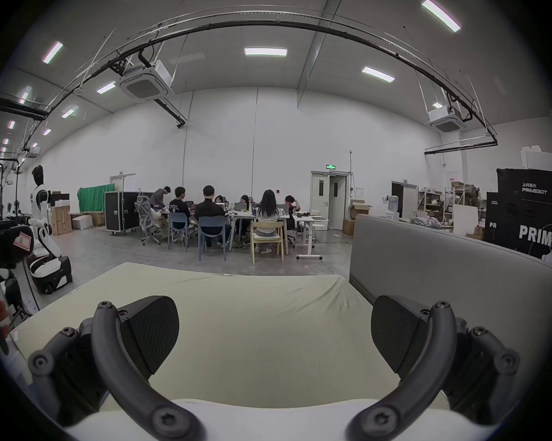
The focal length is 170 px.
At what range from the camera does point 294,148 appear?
573.5cm

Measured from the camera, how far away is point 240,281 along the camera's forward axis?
1.190 meters

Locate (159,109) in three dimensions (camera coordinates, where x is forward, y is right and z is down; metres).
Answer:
(5.057, -4.826, -4.585)

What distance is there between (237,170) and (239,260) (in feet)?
12.097

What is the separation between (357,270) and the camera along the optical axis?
1.127m

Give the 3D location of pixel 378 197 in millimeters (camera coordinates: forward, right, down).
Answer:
(6219, 4200, -906)

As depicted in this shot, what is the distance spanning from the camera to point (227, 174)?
223.86 inches

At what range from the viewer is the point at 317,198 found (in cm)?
613.0

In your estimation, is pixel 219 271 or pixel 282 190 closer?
pixel 219 271

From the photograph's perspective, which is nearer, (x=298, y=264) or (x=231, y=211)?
(x=298, y=264)

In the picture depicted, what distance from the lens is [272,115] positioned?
217.48 inches

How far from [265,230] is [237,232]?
1708mm

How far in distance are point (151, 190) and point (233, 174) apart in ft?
11.117

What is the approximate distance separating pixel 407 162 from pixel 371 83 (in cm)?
393.4

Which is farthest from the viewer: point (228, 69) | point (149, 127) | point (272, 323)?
point (149, 127)

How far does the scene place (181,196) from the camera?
10.603 feet

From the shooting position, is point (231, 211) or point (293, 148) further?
point (293, 148)

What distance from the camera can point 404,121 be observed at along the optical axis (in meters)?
5.821

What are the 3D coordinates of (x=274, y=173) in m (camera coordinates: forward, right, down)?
(5.800, -0.035, -1.632)

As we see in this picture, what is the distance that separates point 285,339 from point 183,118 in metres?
7.038

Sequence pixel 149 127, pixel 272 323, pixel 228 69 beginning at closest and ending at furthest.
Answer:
pixel 272 323, pixel 228 69, pixel 149 127

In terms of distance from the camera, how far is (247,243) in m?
4.000

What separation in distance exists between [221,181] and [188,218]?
2.811m
